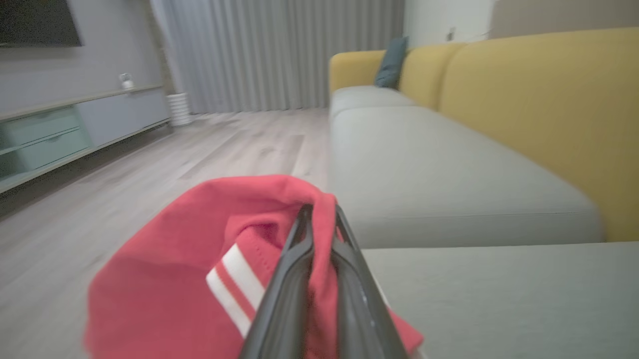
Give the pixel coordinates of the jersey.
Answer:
(174,259)

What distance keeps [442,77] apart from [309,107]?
7.845 feet

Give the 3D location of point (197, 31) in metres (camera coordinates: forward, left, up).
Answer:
(3.105, 1.583, 2.077)

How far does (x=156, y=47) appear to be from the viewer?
2663 mm

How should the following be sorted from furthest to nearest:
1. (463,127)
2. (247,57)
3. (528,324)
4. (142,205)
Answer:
(247,57)
(142,205)
(463,127)
(528,324)

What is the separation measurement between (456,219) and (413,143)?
33.7cm

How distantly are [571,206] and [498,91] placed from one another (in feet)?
1.93

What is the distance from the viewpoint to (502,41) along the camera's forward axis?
91.9cm

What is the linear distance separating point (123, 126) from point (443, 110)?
2429 millimetres

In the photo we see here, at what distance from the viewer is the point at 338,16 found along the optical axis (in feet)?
9.88

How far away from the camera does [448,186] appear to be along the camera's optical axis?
526 millimetres

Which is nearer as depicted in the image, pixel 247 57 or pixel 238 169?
pixel 238 169

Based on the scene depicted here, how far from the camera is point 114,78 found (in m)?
2.26

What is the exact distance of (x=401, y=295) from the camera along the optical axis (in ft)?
0.90

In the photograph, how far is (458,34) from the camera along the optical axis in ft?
5.74

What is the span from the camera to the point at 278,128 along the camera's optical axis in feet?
8.39

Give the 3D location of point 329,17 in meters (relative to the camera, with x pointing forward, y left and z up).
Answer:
(3.019, -0.128, 2.172)
